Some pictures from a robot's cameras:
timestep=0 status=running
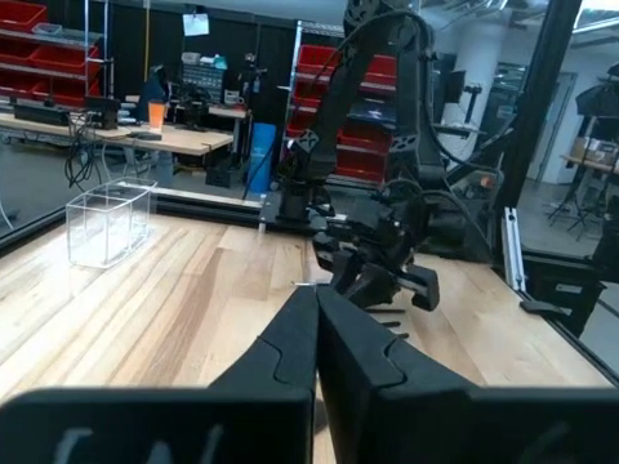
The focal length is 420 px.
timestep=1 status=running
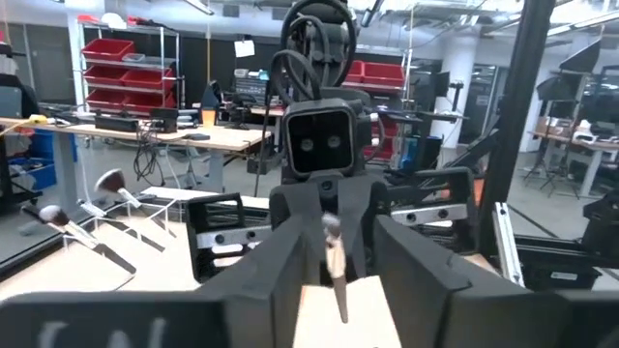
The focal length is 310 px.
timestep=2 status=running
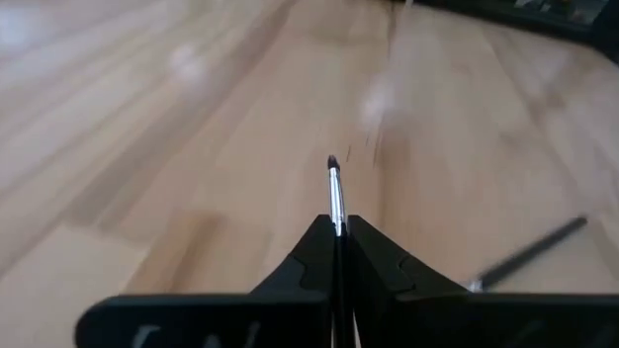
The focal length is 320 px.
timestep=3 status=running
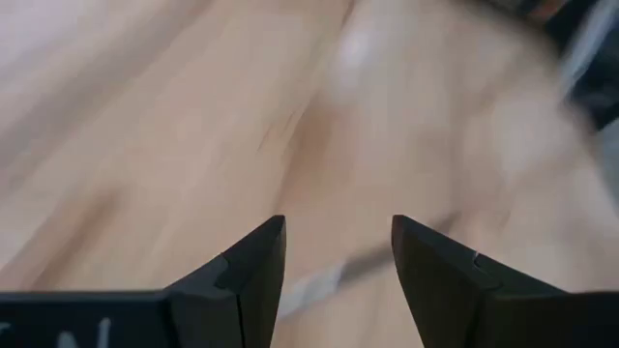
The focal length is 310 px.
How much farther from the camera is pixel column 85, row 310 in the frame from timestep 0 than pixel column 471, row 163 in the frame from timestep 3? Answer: 0.13m
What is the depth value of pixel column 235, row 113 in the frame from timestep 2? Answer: about 0.21m
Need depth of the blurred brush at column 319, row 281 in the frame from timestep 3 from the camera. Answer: about 0.17m
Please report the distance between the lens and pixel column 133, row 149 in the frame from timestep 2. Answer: about 0.17m
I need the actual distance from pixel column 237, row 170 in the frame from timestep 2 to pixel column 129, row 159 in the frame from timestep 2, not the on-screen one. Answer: about 0.06m
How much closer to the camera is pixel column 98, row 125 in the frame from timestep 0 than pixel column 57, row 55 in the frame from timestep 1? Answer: 2.20m
